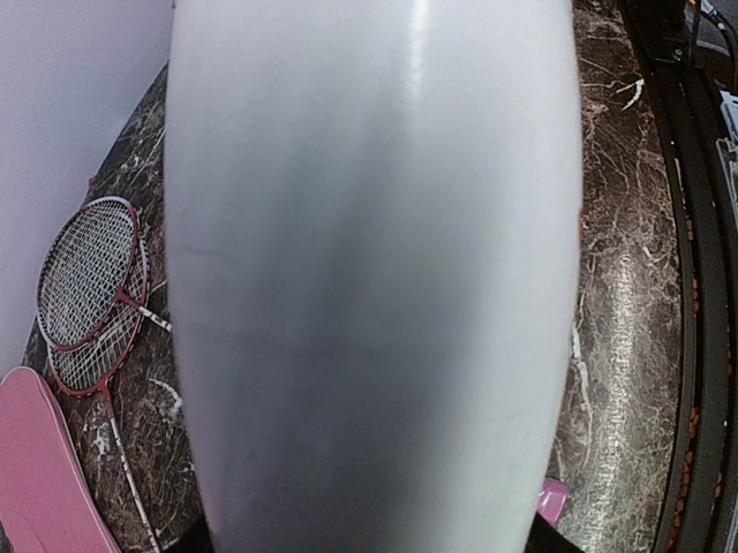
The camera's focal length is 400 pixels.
Q: I need to know: is the spot at pixel (x=166, y=425) nearer the camera than the spot at pixel (x=529, y=384) is? Return a boolean.
A: false
Q: I need to know: is the spot at pixel (x=626, y=42) nearer the camera than the spot at pixel (x=640, y=225) is? Return a boolean.
A: false
Q: I need to know: is the spot at pixel (x=142, y=330) nearer the camera than the spot at pixel (x=570, y=520) is? Return a boolean.
A: false
Q: From the camera, how far is the spot at pixel (x=143, y=50)? (in cm)
A: 56
Q: Could you work out the distance between the spot at pixel (x=640, y=225) and the spot at pixel (x=166, y=425)? (in cm)
A: 41
Q: how far apart the spot at pixel (x=142, y=330) and the spot at pixel (x=626, y=42)
(in cm)
A: 58
